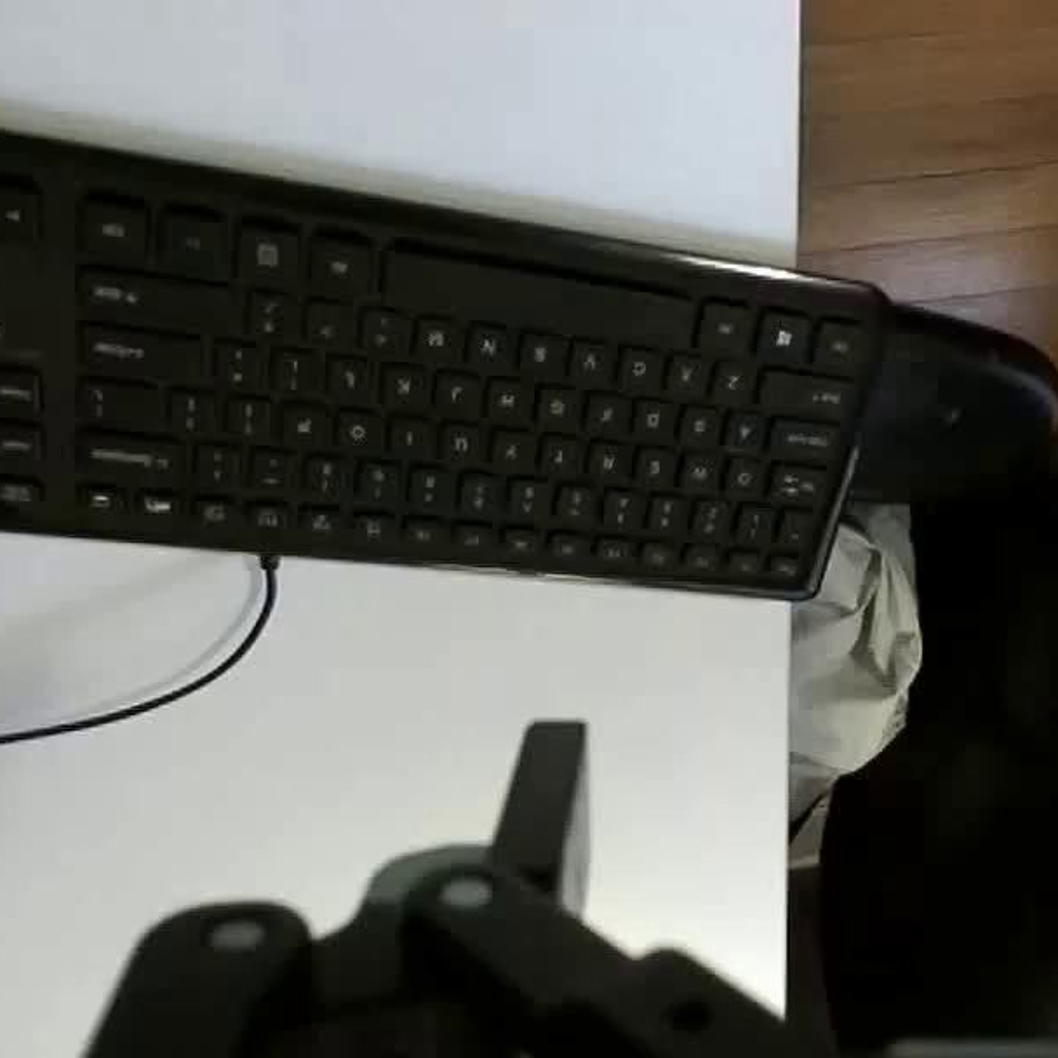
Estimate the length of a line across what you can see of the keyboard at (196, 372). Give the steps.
True size: about 13.4 cm
Edges: (167, 543), (230, 173)
Apparent size = sqrt((230 - 167)^2 + (543 - 173)^2) = 375 px
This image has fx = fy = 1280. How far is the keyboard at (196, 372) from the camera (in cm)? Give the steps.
Distance = focal length * true size / apparent size = 1280 * 13.4 / 375 = 45.7 cm
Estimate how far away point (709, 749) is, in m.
0.605
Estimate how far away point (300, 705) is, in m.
0.543
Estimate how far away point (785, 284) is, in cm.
47.7
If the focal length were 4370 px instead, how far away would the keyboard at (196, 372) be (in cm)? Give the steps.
Distance = focal length * true size / apparent size = 4370 * 13.4 / 375 = 156.2 cm
